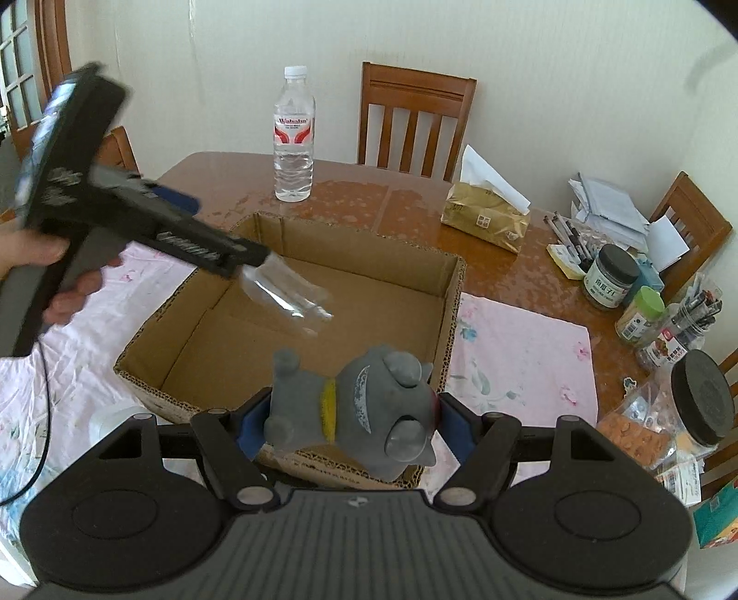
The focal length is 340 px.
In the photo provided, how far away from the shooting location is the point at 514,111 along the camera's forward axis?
3.134ft

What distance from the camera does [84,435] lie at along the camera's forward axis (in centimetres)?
25.2

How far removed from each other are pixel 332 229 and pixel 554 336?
0.30 meters

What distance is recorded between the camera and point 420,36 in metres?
0.84

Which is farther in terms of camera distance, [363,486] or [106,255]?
[363,486]

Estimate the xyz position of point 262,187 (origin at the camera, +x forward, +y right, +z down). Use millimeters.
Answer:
(559, -166, -226)

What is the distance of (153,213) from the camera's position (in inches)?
6.05

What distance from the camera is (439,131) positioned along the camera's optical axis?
104.5cm

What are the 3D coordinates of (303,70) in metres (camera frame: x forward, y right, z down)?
(0.386, -0.075, -0.343)

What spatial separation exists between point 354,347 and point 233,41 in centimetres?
132.6

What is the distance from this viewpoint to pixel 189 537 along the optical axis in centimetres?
4.1

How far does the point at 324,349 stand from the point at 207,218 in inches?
12.68

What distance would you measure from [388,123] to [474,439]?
119.7cm

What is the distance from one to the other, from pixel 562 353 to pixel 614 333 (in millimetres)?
123

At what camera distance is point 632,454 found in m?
0.24

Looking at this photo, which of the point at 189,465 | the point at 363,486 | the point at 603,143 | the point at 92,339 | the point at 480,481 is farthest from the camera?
the point at 603,143

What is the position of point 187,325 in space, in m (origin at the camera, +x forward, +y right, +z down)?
(0.315, -0.170, 0.009)

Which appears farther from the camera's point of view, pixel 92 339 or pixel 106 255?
pixel 92 339

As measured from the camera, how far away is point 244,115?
1181 millimetres

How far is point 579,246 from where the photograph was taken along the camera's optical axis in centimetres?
48.8

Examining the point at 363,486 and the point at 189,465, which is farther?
the point at 189,465

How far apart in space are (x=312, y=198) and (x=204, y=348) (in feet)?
1.06

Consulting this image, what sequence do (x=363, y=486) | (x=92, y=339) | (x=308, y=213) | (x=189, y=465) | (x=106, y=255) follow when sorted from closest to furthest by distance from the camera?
1. (x=106, y=255)
2. (x=363, y=486)
3. (x=189, y=465)
4. (x=92, y=339)
5. (x=308, y=213)
